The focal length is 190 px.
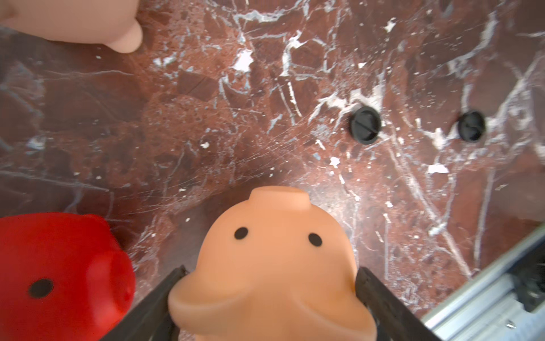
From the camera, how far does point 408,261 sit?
0.226 meters

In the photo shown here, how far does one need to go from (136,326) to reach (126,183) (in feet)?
0.431

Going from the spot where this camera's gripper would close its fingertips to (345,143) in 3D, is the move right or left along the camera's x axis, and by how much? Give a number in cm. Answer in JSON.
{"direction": "right", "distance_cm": 7.6}

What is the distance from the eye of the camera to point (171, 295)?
0.074 meters

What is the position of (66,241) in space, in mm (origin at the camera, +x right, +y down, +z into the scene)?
(-113, 37, 106)

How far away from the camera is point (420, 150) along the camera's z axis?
0.217 m

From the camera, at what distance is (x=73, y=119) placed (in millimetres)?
150

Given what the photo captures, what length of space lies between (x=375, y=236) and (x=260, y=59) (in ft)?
0.691

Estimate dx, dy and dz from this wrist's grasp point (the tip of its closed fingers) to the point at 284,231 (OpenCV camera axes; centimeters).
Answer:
(0.6, -2.1, 0.1)

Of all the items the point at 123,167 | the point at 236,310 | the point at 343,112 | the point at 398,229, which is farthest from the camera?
the point at 398,229

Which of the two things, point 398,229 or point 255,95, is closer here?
point 255,95

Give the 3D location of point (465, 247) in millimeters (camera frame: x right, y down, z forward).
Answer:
(246, 93, 242)

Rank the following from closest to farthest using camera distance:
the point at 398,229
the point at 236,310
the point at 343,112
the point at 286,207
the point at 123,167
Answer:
the point at 236,310 < the point at 286,207 < the point at 123,167 < the point at 343,112 < the point at 398,229

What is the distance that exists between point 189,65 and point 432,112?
259mm

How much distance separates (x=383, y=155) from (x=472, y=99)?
134 millimetres

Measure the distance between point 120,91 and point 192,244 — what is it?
136mm

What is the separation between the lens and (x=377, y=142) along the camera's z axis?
8.10 inches

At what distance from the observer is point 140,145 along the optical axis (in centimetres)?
16.1

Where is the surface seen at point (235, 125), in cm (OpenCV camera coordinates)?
(-3.3, -3.8, 17.5)

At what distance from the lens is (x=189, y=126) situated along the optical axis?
167 mm

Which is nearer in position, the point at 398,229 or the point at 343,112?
the point at 343,112

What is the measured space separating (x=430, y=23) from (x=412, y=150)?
13.0cm

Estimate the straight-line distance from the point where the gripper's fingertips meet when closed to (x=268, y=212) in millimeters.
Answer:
31

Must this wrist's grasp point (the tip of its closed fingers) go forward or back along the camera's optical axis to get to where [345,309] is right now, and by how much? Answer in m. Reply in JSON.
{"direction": "back", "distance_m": 0.020}

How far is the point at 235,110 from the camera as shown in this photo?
17.4 centimetres

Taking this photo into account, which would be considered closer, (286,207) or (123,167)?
(286,207)

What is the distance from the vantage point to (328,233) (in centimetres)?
10.2
